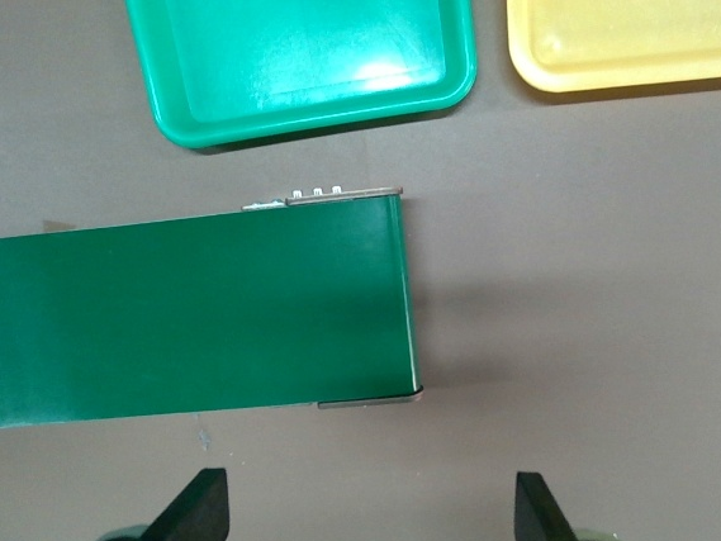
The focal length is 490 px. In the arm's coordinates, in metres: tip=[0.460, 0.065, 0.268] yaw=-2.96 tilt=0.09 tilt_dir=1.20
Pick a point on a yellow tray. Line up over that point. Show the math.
Yellow tray: at (570, 44)
Spot straight below the gripper: (404, 333)
Offset right in the picture ≈ 0.129 m
Offset up in the picture ≈ 0.215 m
Picture right, in the arm's axes = (cos(yaw), sin(yaw)) = (cos(-2.96), sin(-2.96)) = (-0.984, -0.181)
Picture up, in the arm's axes = (-sin(yaw), cos(yaw)) = (0.181, -0.984)
Move = offset right × picture right + offset up × picture up = 0.129 × (-0.984, -0.181) + 0.215 × (0.181, -0.984) = (-0.088, -0.235) m
New position = tip + move = (0.460, 0.065) + (-0.088, -0.235) = (0.372, -0.170) m
Length of the move = √((-0.088)² + (-0.235)²) = 0.251 m
Lined up before moving (within 0.02 m)? 0.251 ≥ 0.02, so no
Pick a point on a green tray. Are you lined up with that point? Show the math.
Green tray: at (237, 70)
Spot straight below the gripper: (404, 333)
Offset right in the picture ≈ -0.135 m
Offset up in the picture ≈ 0.203 m
Picture right, in the arm's axes = (cos(yaw), sin(yaw)) = (cos(-2.96), sin(-2.96)) = (-0.984, -0.181)
Picture up, in the arm's axes = (-sin(yaw), cos(yaw)) = (0.181, -0.984)
Move = offset right × picture right + offset up × picture up = -0.135 × (-0.984, -0.181) + 0.203 × (0.181, -0.984) = (0.170, -0.175) m
New position = tip + move = (0.460, 0.065) + (0.170, -0.175) = (0.630, -0.110) m
Length of the move = √(0.170² + (-0.175)²) = 0.244 m
Lined up (within 0.02 m)? 0.244 ≥ 0.02, so no
